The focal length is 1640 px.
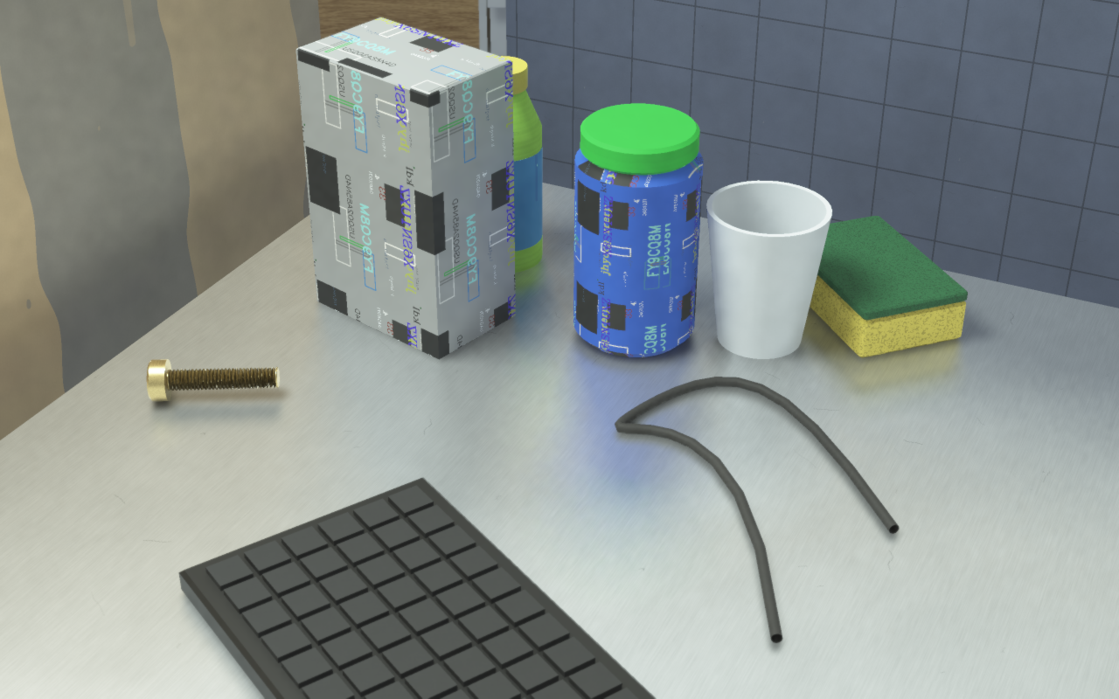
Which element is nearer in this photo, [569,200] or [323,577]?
[323,577]

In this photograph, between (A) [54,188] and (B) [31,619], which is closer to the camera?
(B) [31,619]

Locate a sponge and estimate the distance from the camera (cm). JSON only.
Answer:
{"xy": [884, 290], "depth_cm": 93.6}

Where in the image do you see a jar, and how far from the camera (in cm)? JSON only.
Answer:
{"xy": [636, 229], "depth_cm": 88.3}

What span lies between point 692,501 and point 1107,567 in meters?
0.199

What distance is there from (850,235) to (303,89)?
0.337 meters

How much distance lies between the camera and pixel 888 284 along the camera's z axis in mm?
942

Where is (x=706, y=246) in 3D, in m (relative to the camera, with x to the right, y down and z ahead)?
(0.094, -0.066, 1.047)

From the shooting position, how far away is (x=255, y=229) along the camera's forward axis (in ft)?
3.770

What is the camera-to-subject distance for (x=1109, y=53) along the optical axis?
3.624ft

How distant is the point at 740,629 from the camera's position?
2.414ft

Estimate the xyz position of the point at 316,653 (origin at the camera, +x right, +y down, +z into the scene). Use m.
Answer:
(-0.103, 0.129, 0.697)

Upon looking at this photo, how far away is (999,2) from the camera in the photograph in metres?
1.121

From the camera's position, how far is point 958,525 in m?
0.801

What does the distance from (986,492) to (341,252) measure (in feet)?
1.262

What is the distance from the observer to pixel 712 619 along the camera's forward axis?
0.742 m

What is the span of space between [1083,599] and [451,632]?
0.291 meters

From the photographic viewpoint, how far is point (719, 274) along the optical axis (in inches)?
35.98
